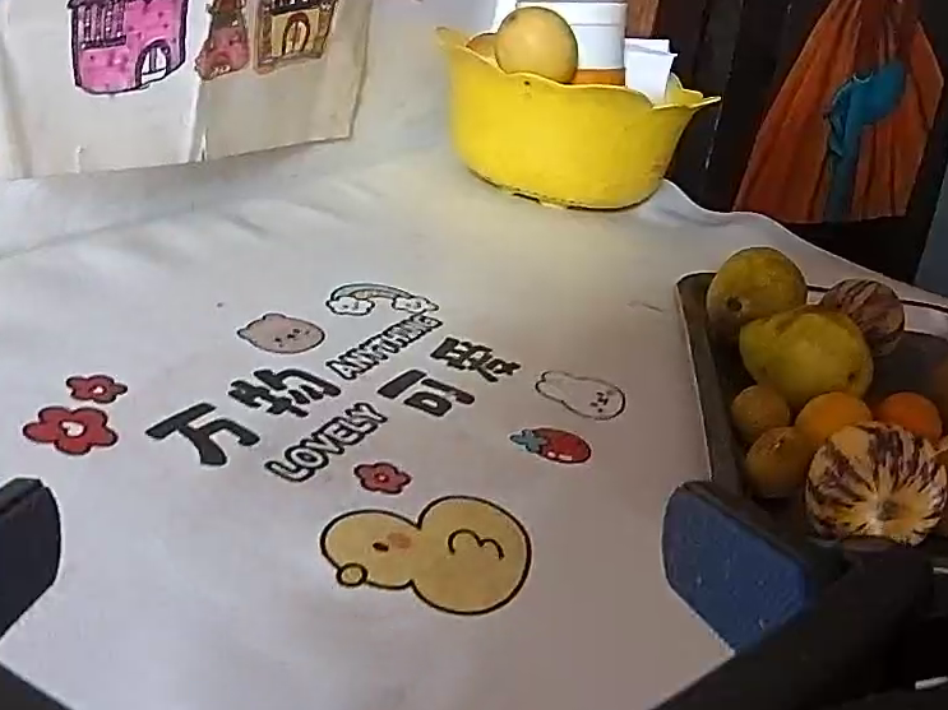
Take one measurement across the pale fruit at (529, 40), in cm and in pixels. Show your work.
Real span ≈ 5.5 cm
Endpoints: (497, 32), (577, 52)
Apparent span = √((577 − 497)² + (52 − 32)²) = 82 px
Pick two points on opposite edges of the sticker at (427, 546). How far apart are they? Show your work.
Real span ≈ 6.3 cm
Endpoints: (329, 523), (528, 571)
Apparent span = √((528 − 329)² + (571 − 523)²) = 205 px
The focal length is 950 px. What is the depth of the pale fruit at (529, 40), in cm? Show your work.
Depth = focal length × real span / apparent span = 950 × 5.5 / 82 = 63.7 cm
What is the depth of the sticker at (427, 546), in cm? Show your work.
Depth = focal length × real span / apparent span = 950 × 6.3 / 205 = 29.2 cm
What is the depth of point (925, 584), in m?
0.08
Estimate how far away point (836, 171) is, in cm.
119.2
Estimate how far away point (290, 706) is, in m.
0.21
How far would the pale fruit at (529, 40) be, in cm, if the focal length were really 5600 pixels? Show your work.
Depth = focal length × real span / apparent span = 5600 × 5.5 / 82 = 375.6 cm
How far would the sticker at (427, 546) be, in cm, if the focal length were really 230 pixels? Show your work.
Depth = focal length × real span / apparent span = 230 × 6.3 / 205 = 7.1 cm
